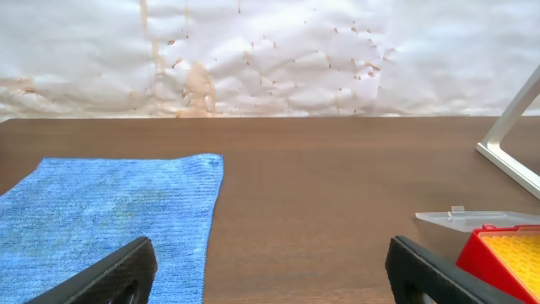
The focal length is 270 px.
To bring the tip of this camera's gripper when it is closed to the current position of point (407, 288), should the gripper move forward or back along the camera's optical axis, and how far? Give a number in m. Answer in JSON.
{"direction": "back", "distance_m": 0.018}

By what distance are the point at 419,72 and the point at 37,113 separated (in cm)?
83.2

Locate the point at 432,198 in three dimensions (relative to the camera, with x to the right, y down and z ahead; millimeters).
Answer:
(234, 63, 378)

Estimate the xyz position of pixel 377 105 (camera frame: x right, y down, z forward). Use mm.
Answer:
(255, -107, 612)

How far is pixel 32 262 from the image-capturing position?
0.28 meters

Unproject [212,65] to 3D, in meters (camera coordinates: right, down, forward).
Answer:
(-0.106, -0.179, 0.560)

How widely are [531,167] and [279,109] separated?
1.486 feet

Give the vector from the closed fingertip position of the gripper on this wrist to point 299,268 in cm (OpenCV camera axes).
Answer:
(3.7, 8.2, 18.4)

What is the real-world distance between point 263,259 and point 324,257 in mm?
65

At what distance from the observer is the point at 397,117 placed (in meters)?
0.61

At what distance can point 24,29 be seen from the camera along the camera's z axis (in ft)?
1.69

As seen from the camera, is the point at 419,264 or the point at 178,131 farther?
the point at 178,131

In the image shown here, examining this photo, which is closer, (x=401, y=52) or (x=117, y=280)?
(x=117, y=280)

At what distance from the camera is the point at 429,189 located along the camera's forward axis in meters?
0.39

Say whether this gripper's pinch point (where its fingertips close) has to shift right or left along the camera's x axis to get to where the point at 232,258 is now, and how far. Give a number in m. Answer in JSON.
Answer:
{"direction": "left", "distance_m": 0.034}

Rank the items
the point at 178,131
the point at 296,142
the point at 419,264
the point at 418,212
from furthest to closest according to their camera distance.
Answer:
1. the point at 178,131
2. the point at 296,142
3. the point at 418,212
4. the point at 419,264

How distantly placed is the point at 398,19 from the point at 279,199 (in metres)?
0.43

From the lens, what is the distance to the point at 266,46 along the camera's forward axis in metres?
0.55

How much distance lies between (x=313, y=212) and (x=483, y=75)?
53.8cm

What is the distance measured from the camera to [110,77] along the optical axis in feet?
1.84

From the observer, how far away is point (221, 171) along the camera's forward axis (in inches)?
16.56

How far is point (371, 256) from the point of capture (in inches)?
11.59

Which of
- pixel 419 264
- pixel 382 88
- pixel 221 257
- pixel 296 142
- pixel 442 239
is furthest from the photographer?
pixel 382 88

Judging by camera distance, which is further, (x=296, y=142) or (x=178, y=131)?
(x=178, y=131)

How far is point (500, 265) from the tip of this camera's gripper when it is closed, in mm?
235

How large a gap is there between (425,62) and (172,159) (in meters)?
0.55

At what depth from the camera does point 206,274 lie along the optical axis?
0.895 feet
